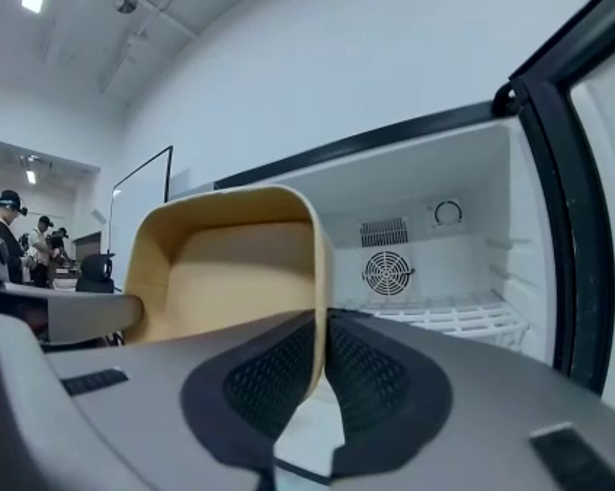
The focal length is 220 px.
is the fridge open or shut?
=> it's open, with the inside in view.
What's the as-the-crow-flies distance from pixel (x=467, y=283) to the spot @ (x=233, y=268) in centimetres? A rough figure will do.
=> 36
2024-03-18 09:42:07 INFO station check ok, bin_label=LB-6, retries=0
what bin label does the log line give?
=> LB-6
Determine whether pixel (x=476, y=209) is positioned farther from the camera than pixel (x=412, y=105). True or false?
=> False.
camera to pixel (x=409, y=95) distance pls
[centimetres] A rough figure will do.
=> 57
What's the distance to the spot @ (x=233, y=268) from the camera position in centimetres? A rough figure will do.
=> 16
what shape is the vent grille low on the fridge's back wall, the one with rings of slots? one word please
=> round
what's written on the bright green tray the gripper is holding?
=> the tray is tan or yellowish, not green, and no writing shows on it.
